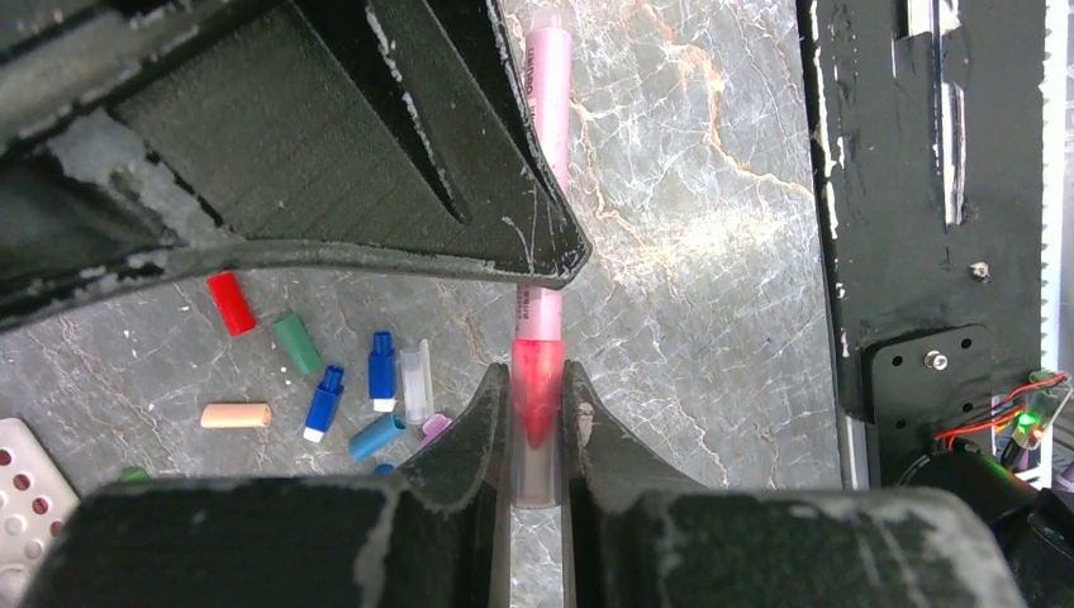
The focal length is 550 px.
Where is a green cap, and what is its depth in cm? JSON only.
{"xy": [293, 335], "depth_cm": 27.2}
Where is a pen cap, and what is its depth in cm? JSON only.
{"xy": [416, 370], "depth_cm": 28.2}
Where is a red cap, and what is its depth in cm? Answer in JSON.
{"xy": [233, 307], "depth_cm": 26.7}
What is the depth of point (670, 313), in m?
0.293
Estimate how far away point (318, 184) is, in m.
0.080
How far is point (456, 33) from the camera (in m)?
0.097
